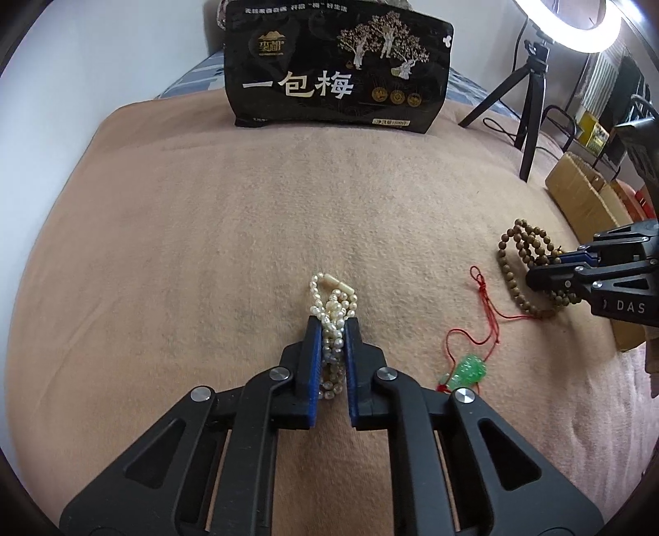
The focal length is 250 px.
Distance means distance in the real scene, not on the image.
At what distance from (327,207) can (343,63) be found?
0.162m

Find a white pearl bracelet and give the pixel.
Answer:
(331,304)

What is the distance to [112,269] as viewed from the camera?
5.03 inches

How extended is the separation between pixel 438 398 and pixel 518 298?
0.423 ft

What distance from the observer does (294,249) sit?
0.501ft

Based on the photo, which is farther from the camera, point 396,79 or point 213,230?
point 396,79

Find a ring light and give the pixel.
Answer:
(576, 25)

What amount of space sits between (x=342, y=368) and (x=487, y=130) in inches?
17.03

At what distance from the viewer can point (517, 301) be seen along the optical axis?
145 millimetres

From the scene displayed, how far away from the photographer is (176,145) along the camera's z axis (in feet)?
0.695

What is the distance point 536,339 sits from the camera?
12.9 cm

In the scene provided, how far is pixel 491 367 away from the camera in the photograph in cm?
11.9

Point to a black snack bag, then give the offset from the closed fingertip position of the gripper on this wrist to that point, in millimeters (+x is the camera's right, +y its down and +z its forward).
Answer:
[338, 69], offset (8, -226, 72)

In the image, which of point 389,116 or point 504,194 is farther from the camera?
point 389,116

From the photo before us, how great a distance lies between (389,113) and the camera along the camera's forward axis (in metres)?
0.242

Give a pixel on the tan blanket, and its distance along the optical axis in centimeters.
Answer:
(246,226), 16.0 centimeters

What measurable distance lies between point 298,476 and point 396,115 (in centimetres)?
31.8

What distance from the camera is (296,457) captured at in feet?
0.292

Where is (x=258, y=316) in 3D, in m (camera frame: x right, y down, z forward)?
(-0.037, 0.029, 0.127)

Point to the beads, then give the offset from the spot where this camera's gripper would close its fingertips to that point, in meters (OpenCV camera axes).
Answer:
(518,248), offset (0.151, -0.044, 0.032)

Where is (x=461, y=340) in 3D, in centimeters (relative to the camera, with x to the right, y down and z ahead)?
(7.6, 4.6, 12.8)

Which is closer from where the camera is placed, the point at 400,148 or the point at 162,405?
the point at 162,405

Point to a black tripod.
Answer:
(531, 104)
